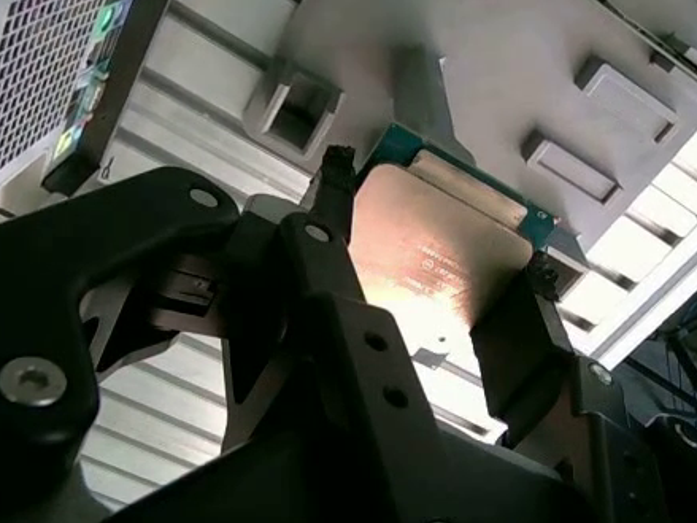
From the camera, how far is the spot at (205,379)? Answer: The camera is 46.6 cm from the spot at (205,379).
Depth estimate for the spot at (539,442), please. Answer: 10.9 cm from the camera.
Next: depth of the spot at (116,420) minus depth of the spot at (21,503). Answer: 43.0 cm more distance.
What distance is the spot at (615,2) from the camera at? Answer: Somewhere near 31.1 cm.
Work out how far the spot at (21,503) is from the spot at (539,442). Answer: ~8.1 cm
Is the camera closer to the spot at (693,19) than to the spot at (283,269)? Answer: no
Measure how far the spot at (283,269) and the spot at (615,2) are from each other. Answer: Roughly 28.5 cm in a straight line.
